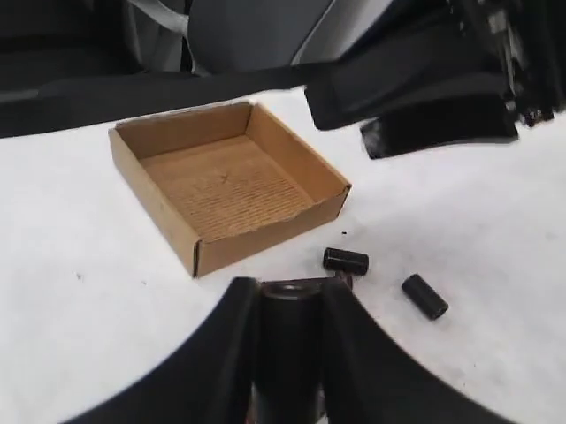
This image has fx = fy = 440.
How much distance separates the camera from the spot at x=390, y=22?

7.4 inches

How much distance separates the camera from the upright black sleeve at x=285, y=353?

4.0 inches

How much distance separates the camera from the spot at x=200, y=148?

18.6 inches

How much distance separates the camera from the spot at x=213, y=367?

2.9 inches

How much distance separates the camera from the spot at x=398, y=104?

7.5 inches

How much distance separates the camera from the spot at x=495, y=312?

15.0 inches

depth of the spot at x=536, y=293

16.2 inches

